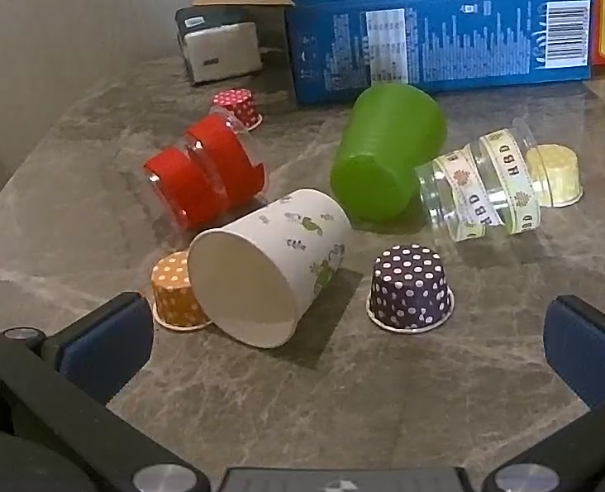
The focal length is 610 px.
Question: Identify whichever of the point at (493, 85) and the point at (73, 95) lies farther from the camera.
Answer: point at (73, 95)

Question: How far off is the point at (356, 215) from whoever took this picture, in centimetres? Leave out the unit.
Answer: 42.1

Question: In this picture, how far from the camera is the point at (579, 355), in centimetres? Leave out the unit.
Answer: 10.9

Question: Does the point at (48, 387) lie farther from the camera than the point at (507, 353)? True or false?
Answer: false

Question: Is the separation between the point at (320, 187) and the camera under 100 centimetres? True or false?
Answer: true

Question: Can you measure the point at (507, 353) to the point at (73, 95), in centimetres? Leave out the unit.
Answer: 74.8

